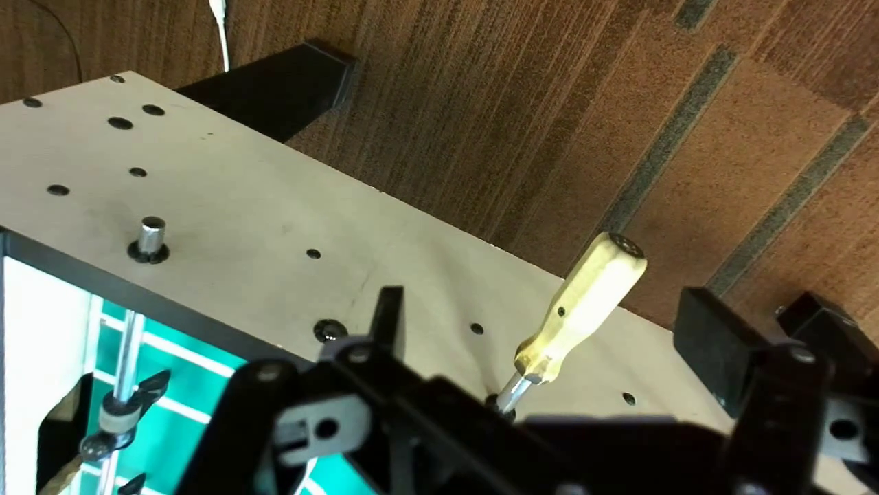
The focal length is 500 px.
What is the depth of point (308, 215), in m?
0.491
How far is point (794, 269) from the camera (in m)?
1.136
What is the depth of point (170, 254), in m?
0.378
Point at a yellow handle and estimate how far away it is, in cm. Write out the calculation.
Pixel: (606, 273)
Opposite edges: (556, 294), (599, 325)
Apparent size = sqrt((599 - 556)^2 + (325 - 294)^2) = 53 px
Actual size: about 3.5 cm
Depth = focal length * actual size / apparent size = 500 * 3.5 / 53 = 33.0 cm
